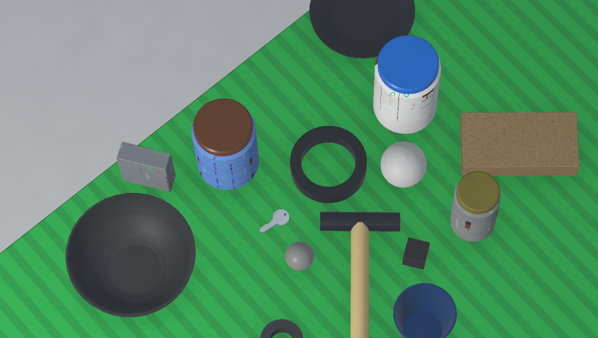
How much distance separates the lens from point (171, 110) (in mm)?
3412

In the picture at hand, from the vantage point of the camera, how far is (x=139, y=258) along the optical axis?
260.9 centimetres

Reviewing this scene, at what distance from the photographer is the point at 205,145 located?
252.5 cm

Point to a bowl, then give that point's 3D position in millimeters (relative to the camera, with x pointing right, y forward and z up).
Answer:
[130,255], at (-232, 2611, -119)

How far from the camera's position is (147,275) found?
8.531 feet

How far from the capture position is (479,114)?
264.4 cm

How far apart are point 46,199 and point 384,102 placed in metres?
0.956

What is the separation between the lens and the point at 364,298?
256.2 centimetres

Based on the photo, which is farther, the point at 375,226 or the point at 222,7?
the point at 222,7

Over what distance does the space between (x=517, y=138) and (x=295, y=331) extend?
41.2 centimetres

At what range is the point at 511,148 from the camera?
2.625 m

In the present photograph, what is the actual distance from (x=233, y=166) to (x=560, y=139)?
0.458 meters

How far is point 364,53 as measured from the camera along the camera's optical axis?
2.702 meters

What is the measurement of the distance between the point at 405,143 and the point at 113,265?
43.7cm

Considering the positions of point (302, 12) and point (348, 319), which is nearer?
point (348, 319)

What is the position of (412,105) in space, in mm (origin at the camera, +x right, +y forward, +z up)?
(155, 2573, 87)

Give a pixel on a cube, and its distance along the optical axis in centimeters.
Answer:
(415, 253), 257.7 centimeters

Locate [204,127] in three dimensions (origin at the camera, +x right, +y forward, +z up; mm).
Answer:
(-126, 2534, 55)
